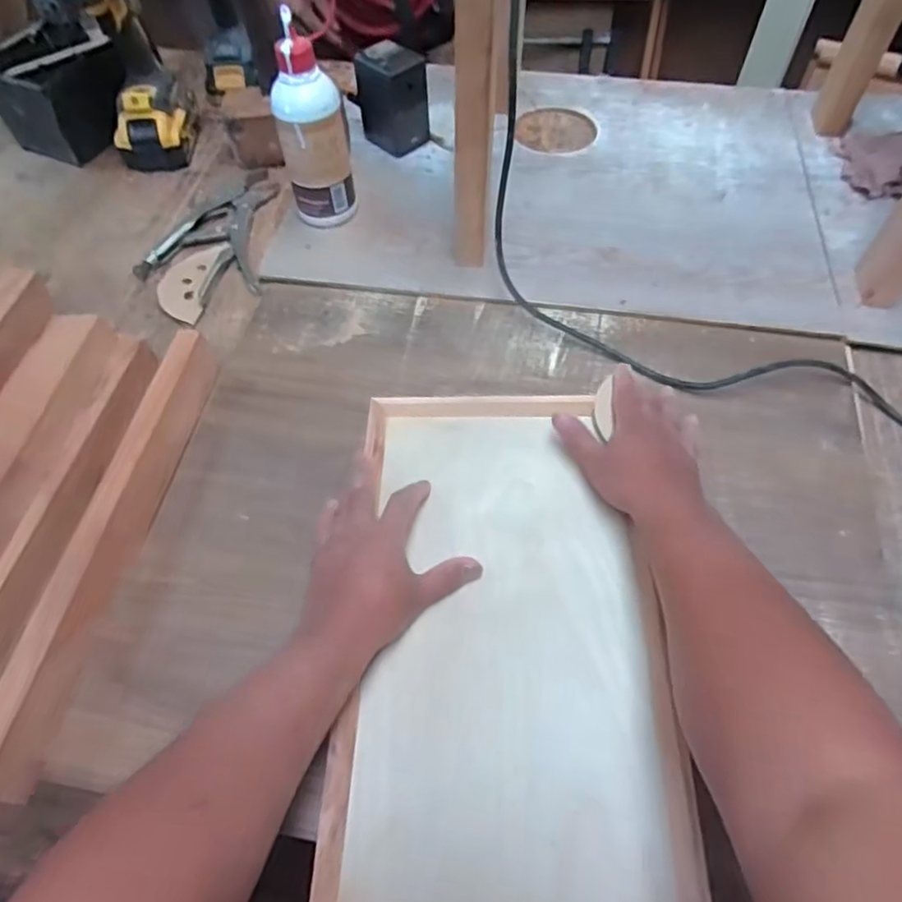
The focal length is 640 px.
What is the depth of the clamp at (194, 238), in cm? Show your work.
Endpoints: (134, 274), (277, 184)
Physical size ≈ 20.2 cm
Size in the image = √((277 - 134)² + (274 - 184)²) = 169 px
Distance = focal length · physical size / size in the image = 640 · 20.2 / 169 = 76.5 cm
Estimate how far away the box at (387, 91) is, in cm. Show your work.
Endpoints: (387, 40), (399, 158)
Physical size ≈ 14.9 cm
Size in the image = √((399 - 387)² + (158 - 40)²) = 119 px
Distance = focal length · physical size / size in the image = 640 · 14.9 / 119 = 80.1 cm
